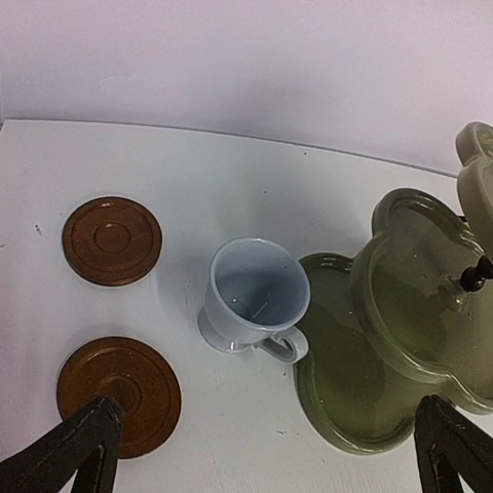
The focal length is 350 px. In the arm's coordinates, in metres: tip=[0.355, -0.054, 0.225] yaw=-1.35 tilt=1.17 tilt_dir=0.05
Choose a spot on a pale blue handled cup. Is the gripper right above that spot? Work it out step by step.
Pale blue handled cup: pixel (253, 303)
Going straight down, the gripper lands at: (171, 457)
Error right in the picture ~ 0.057 m
Error up in the picture ~ 0.151 m
Picture right, in the arm's axes = (cos(yaw), sin(yaw)) = (cos(-1.35), sin(-1.35)) = (0.219, -0.976)
Picture up, in the arm's axes = (-sin(yaw), cos(yaw)) = (0.976, 0.219)
Move = error right * picture right + error up * picture up = 0.057 * (0.219, -0.976) + 0.151 * (0.976, 0.219) = (0.160, -0.023) m
New position = tip + move = (0.355, -0.054) + (0.160, -0.023) = (0.515, -0.077) m
Length of the move = sqrt(0.160**2 + (-0.023)**2) = 0.162 m
Lined up (within 0.02 m)? 0.162 >= 0.02, so no
